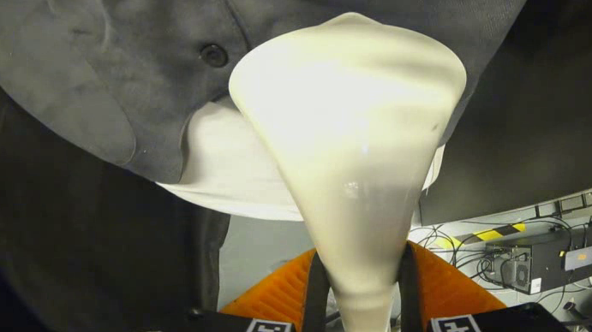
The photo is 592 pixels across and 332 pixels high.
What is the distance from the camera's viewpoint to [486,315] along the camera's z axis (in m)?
0.060

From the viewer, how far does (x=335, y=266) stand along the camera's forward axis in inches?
4.71

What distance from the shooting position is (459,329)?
5.8 cm

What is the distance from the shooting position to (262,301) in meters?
0.098

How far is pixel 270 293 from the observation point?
0.339ft

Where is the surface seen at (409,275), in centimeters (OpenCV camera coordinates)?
(4.5, 5.7, 10.4)

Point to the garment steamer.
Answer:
(350, 137)

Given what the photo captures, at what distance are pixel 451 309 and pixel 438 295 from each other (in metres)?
0.011

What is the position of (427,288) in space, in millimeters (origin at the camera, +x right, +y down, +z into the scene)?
(48, 59, 92)

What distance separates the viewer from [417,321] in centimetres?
7.3

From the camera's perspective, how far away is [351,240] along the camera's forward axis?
11.3cm

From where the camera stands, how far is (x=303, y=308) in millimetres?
93
